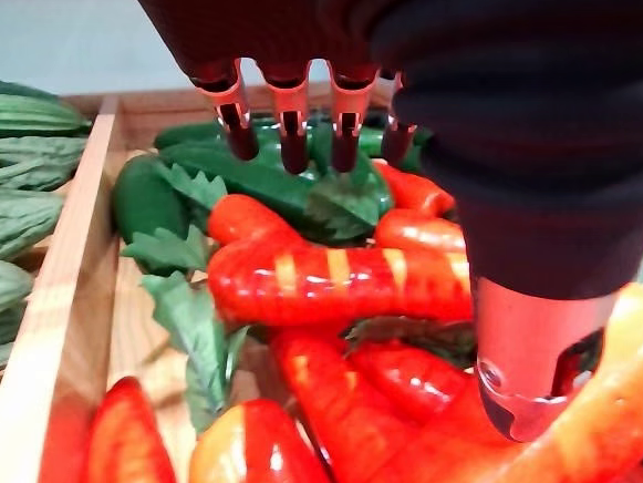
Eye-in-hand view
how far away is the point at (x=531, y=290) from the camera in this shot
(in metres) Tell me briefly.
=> The point at (x=531, y=290) sits 0.067 metres from the camera.
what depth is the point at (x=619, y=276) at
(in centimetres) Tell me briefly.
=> Seen from the camera, the point at (x=619, y=276) lies at a depth of 6.1 centimetres.
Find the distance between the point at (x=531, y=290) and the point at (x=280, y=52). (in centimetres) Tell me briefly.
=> From the point at (x=531, y=290) to the point at (x=280, y=52) it is 8.2 centimetres.
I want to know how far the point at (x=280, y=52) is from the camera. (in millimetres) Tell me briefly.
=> Along the camera's viewing axis, the point at (x=280, y=52) is 88 millimetres out.
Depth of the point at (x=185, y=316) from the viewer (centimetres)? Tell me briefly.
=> The camera sees the point at (x=185, y=316) at a depth of 15.3 centimetres.
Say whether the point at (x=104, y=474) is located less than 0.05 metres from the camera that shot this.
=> No
